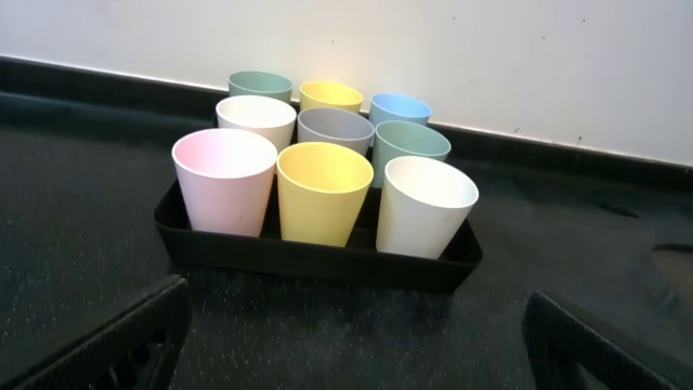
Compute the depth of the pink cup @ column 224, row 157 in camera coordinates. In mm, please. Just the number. 292
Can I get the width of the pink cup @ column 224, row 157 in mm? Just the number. 64
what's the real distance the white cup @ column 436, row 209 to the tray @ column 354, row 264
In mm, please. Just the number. 77
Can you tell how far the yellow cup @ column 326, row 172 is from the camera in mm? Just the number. 305
